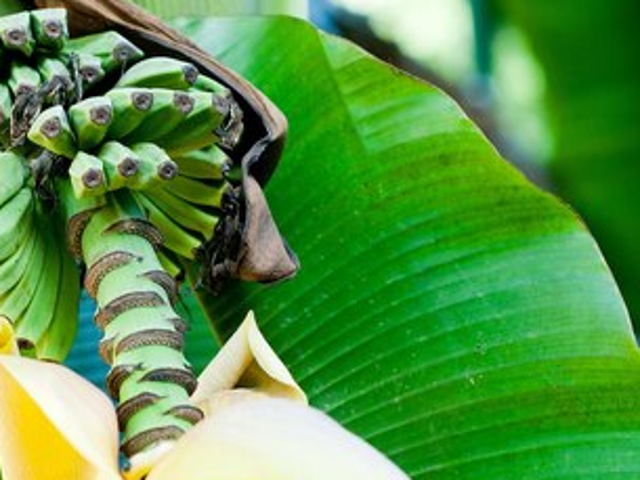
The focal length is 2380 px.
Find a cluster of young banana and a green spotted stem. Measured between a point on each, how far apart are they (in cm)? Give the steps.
Cluster of young banana: pixel (40, 168), depth ≈ 115.6 cm
Green spotted stem: pixel (137, 332), depth ≈ 107.6 cm
Gap in the image plane ≈ 9.6 cm
Depth gap = 115.6 - 107.6 = 8.0 cm
Straight-line distance = √(gap in the image plane² + depth gap²) = √(9.6² + 8.0²) = 12.5 cm
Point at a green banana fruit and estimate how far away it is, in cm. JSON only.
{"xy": [45, 286], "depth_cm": 117.7}
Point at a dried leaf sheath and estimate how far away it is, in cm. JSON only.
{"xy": [154, 34], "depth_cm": 120.2}
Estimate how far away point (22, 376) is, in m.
1.056
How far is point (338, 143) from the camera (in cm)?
129.9
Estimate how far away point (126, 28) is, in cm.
120.3
